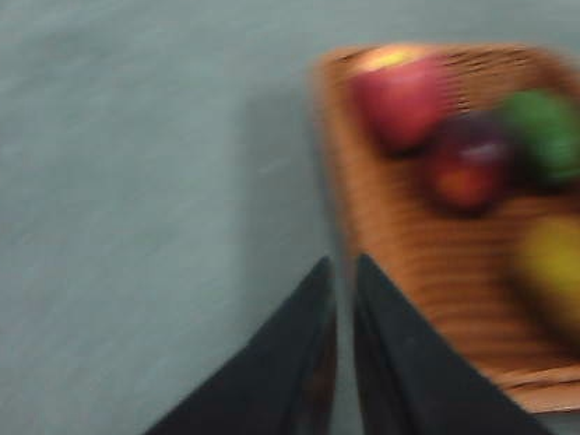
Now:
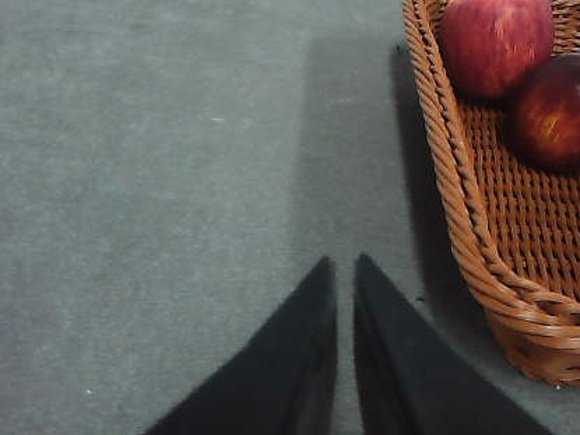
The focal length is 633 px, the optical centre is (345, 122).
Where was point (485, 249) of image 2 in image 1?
hidden
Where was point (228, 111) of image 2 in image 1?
[168, 195]
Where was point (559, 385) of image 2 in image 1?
hidden
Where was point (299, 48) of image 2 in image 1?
[228, 116]
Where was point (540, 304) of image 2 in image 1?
hidden
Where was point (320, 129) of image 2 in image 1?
[255, 201]
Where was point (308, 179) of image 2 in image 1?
[248, 255]
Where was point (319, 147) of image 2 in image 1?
[255, 220]
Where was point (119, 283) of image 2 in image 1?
[90, 389]
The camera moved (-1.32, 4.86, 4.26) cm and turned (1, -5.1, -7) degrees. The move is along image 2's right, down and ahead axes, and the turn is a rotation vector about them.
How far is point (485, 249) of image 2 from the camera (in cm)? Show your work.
Same point in image 1: hidden, so can't triangulate
Depth by eye ≈ 21.3 cm
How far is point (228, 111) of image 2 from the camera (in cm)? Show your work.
Same point in image 1: (168, 195)
Lens distortion: small
Without the rotation = (168, 195) rotated by (-1, 5.1, 7) degrees = (219, 186)
Disparity in y = 186 - 111 = 75 px
Pixels from centre = 186 - 122 = 64 px
Depth = (focal length * move down - pixels from centre * move ahead) / disparity = (633 * 4.86 - 64 * 4.26) / 75 = (3076.38 - 272.64) / 75 = 2803.74 / 75 = 37.4 cm
